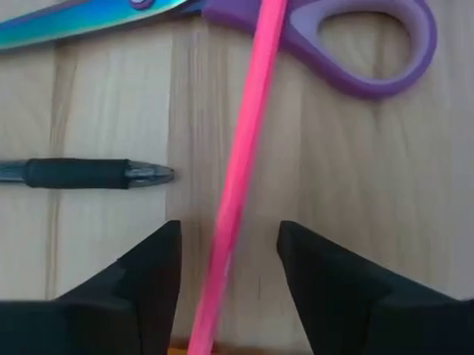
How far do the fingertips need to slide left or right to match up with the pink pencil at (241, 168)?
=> Right 2 millimetres
